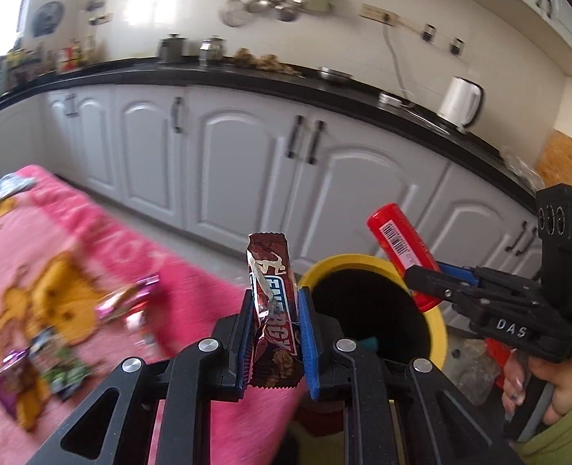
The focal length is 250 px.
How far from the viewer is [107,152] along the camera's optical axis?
2.932 ft

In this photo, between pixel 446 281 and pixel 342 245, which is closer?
pixel 446 281

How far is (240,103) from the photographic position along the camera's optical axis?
638 millimetres

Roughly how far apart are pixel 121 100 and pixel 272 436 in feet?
3.557

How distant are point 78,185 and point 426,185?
5.678 ft

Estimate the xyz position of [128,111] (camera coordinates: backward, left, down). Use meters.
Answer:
(-0.741, 0.594, -0.470)

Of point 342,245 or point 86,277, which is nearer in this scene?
point 86,277

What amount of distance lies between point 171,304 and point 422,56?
4.136 ft

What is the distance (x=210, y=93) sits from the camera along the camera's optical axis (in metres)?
0.639

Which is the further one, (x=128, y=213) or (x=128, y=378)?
(x=128, y=213)

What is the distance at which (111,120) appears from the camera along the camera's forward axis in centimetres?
78.6

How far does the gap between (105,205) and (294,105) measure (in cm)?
114.6

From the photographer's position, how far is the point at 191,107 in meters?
0.680

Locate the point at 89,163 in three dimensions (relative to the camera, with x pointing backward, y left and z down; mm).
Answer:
(-975, 1018, -369)

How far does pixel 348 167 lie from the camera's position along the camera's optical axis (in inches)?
25.89

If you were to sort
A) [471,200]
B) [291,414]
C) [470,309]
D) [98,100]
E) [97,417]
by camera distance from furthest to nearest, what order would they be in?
[98,100] → [471,200] → [291,414] → [470,309] → [97,417]

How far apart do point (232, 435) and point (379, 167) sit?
0.657 m

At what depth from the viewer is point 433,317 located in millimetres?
374

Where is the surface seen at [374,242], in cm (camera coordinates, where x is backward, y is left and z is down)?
(-76.7, -28.2, 3.2)

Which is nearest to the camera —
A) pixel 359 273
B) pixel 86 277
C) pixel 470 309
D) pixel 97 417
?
pixel 97 417

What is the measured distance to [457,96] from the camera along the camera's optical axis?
71.2 centimetres

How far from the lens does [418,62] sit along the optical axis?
0.813 metres

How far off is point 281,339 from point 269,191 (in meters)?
0.705
